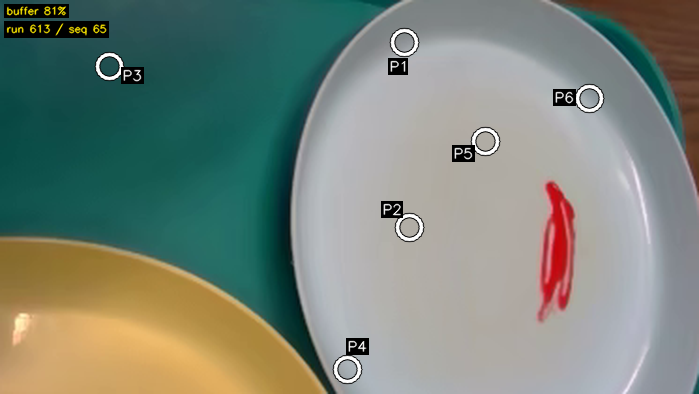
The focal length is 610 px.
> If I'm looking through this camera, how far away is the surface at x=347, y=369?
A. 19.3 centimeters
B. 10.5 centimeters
A
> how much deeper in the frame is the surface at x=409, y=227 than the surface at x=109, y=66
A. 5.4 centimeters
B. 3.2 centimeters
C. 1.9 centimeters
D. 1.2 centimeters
B
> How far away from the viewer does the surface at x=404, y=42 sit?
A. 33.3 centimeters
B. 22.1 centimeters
B
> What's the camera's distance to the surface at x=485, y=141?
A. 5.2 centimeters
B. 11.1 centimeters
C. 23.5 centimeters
C
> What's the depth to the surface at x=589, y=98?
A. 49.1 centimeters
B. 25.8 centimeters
B
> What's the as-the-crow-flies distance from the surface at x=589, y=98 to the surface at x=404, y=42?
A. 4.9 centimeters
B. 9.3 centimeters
B
